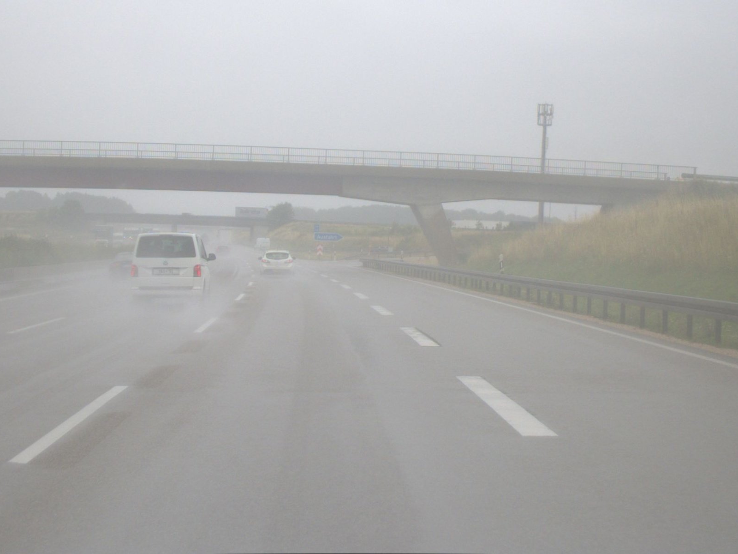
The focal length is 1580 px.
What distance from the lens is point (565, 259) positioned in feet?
229

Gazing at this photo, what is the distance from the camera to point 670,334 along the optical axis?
2906cm

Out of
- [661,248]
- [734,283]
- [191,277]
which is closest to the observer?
[191,277]

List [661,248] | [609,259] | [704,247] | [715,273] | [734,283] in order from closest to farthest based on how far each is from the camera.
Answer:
1. [734,283]
2. [715,273]
3. [704,247]
4. [661,248]
5. [609,259]

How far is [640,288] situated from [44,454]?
39.9 m

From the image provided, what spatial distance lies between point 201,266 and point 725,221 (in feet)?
66.8

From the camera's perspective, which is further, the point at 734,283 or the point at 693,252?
the point at 693,252

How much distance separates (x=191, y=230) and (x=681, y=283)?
15.7m

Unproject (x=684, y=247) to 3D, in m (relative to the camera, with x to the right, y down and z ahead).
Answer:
(10.33, -0.95, 51.91)

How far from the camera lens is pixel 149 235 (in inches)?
1532

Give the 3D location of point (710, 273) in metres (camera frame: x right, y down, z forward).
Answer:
(9.68, -0.09, 45.04)

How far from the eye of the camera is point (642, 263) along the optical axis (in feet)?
179

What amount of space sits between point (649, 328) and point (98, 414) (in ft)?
59.5

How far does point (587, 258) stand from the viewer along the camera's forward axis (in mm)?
65243

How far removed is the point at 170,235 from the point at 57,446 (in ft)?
87.8

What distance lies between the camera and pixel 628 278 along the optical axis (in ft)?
177

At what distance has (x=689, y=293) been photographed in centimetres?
4410

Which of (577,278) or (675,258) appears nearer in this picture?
(675,258)

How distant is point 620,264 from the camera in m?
58.7

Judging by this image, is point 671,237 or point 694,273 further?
point 671,237

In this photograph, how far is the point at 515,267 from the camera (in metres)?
52.4

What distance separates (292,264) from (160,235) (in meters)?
41.1

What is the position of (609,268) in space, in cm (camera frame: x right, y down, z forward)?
(899, -32, 5922)
